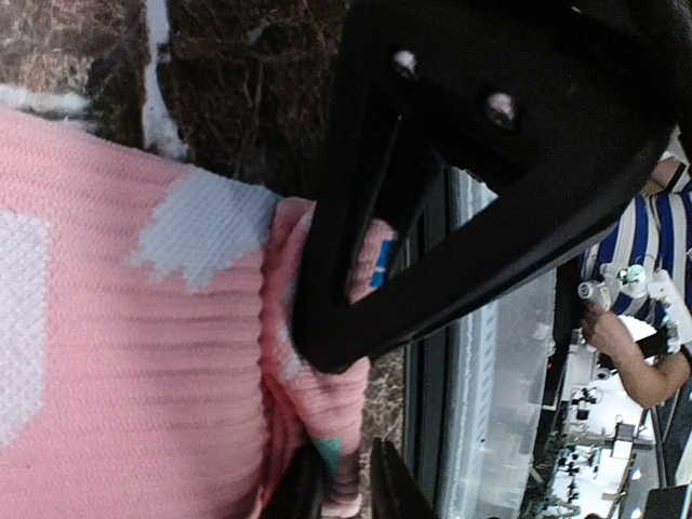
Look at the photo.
**Give the up/down error between the gripper's forward axis and the pink fabric @ (162, 399), measured in the wrist camera view.
(1) up: 4.0 centimeters (2) down: 4.0 centimeters**
(1) up: 4.0 centimeters

**Is it a move to the right to line the TCP up with the pink fabric @ (162, 399)?
(1) No (2) Yes**
(1) No

**What's the z-distance of the pink fabric @ (162, 399) from the camera?
(1) 2.7 centimeters (2) 5.9 centimeters**
(2) 5.9 centimeters

